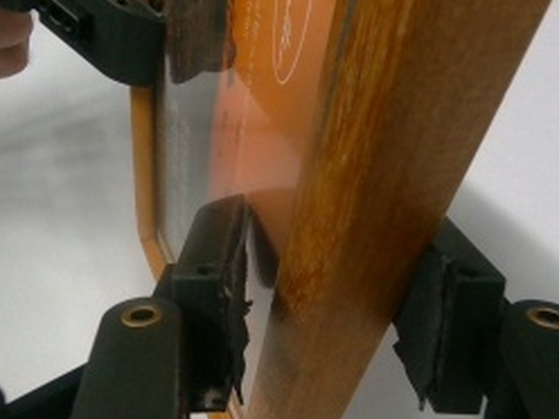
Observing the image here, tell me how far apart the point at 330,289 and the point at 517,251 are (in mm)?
154

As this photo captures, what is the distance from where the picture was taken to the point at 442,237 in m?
0.084

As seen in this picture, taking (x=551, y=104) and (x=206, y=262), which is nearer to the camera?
(x=206, y=262)

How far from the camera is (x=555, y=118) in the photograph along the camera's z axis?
9.70 inches

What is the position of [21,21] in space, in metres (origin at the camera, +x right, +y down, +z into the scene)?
(-0.110, -0.080, 0.206)

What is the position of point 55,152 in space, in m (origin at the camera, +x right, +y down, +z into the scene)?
(-0.138, -0.035, 0.298)

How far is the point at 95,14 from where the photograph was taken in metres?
0.136

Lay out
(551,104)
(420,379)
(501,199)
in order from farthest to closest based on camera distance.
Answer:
(551,104)
(501,199)
(420,379)

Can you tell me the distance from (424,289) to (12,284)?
8.52 inches

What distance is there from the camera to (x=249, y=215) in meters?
0.094

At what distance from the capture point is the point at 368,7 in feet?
0.172

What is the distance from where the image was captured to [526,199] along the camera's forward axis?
216 millimetres

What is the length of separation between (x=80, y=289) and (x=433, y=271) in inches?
7.42

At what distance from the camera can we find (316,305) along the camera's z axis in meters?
0.077

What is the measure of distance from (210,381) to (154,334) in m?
0.016

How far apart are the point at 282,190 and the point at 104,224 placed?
19.4 centimetres

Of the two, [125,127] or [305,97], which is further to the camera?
[125,127]

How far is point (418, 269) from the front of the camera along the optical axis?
8.4 centimetres

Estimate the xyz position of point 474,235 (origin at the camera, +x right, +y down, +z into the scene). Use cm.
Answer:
(8.2, 1.1, 20.8)

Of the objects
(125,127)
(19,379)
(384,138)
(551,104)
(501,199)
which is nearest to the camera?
(384,138)

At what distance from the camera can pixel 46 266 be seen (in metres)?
0.236

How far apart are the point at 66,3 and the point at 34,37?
322 mm
